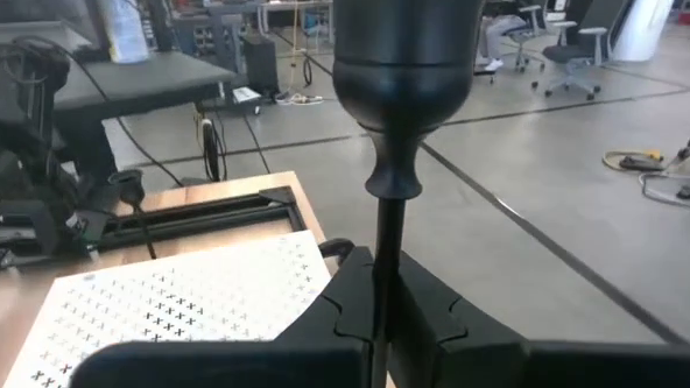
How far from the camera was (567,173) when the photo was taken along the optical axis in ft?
8.508

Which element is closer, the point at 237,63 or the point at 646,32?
the point at 237,63

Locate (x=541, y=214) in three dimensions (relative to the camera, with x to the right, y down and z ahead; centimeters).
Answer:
(112.2, 12.1, 216.6)

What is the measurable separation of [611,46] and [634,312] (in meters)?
3.349

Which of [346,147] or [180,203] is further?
[346,147]

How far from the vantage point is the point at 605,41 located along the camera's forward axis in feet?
11.900

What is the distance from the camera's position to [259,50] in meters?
3.738

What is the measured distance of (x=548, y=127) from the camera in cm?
330.5

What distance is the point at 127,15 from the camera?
1077 millimetres

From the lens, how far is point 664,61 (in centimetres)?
491.7

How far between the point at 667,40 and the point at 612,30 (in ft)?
8.612

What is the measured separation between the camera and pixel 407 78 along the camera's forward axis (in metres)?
0.073

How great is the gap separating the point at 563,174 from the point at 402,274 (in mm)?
2898

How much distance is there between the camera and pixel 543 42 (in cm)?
495.5

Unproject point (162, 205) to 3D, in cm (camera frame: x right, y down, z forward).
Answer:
(-33.8, 2.2, 69.8)

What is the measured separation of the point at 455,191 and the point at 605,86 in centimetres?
294.3

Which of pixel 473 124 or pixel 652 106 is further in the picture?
pixel 652 106

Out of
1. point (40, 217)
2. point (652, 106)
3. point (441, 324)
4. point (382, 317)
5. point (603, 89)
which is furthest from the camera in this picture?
point (603, 89)

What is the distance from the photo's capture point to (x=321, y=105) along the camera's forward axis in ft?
12.770

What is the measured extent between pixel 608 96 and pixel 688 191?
1.938 metres

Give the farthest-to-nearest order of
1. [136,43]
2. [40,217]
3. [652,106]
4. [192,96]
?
[652,106], [136,43], [192,96], [40,217]

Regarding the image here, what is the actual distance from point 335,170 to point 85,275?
2335mm

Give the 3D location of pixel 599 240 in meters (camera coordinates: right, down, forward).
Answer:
(1.322, 0.243, 1.961)
